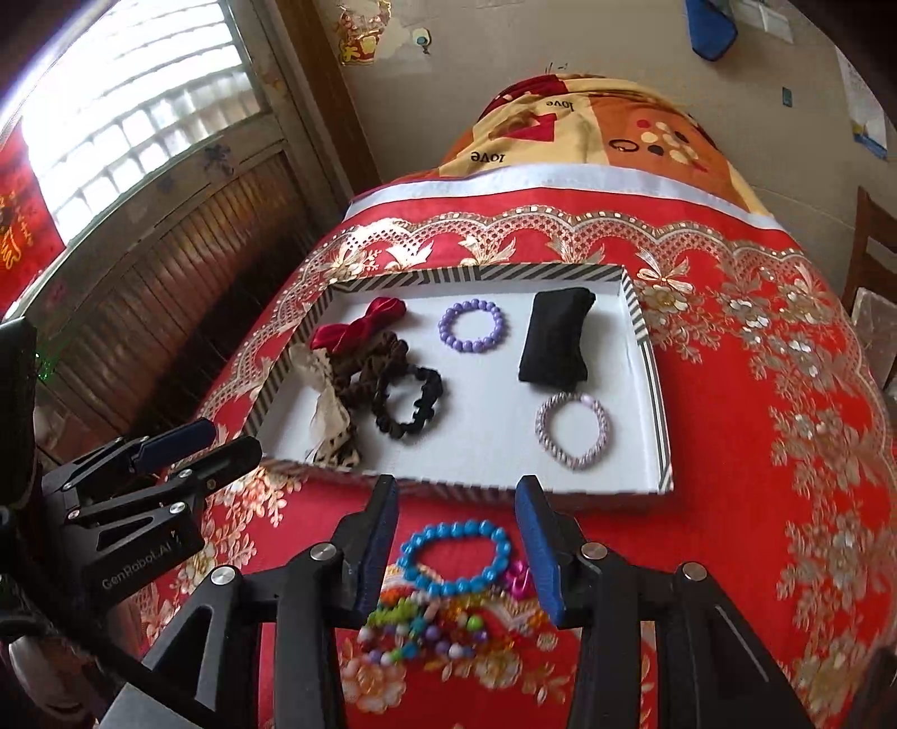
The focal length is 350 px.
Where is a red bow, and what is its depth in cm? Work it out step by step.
Position in the image: (337, 337)
Edges: (315, 349), (404, 303)
Apparent size = sqrt((404 - 315)^2 + (349 - 303)^2) = 100 px
Real size ≈ 10.1 cm
Distance = focal length * real size / apparent size = 350 * 10.1 / 100 = 35.4 cm
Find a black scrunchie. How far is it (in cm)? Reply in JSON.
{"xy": [431, 391], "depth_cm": 27.2}
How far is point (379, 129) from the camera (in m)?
0.653
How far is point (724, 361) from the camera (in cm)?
24.0
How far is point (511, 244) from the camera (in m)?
0.385
